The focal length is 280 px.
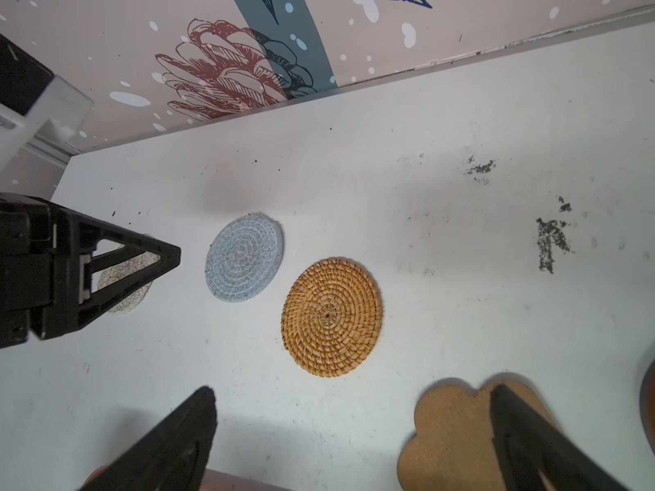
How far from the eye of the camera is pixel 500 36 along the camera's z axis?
1.058 ft

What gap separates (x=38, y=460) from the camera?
0.370m

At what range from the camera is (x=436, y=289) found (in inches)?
9.78

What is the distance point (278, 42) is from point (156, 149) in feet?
0.929

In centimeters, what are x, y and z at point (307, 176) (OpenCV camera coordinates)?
(-2.4, -8.2, 35.7)

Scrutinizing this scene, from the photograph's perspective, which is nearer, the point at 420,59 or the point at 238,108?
the point at 420,59

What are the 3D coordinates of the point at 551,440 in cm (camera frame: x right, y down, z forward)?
(5.6, 4.5, 6.4)

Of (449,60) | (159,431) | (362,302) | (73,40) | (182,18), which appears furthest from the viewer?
(73,40)

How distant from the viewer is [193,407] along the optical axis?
0.087 meters

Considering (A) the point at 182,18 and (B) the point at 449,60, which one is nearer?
(B) the point at 449,60

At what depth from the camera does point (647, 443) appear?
166 millimetres

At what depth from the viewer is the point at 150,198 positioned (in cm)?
46.9

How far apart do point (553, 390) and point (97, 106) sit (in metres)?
0.761

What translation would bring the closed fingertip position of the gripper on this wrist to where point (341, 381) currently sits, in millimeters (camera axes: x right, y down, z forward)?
(5, 69, 163)

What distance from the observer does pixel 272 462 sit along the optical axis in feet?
0.849

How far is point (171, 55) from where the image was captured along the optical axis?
16.79 inches

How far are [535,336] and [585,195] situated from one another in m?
0.127

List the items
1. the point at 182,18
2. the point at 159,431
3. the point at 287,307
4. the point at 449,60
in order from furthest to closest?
the point at 182,18 → the point at 449,60 → the point at 287,307 → the point at 159,431

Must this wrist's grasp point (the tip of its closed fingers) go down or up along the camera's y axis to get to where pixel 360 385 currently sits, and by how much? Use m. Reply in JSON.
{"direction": "down", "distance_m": 0.069}

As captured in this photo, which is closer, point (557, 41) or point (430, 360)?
point (430, 360)

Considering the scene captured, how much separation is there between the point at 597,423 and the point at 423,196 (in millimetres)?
216

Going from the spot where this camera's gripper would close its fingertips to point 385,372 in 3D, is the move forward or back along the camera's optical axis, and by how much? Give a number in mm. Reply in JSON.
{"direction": "forward", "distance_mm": 149}

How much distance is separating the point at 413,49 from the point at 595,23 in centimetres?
20.8

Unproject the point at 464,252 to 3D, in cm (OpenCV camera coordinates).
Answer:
(13.0, 0.6, 24.9)

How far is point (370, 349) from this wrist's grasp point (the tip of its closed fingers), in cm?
16.4

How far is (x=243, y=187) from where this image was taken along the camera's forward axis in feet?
1.298

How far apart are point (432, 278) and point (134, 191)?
0.499m
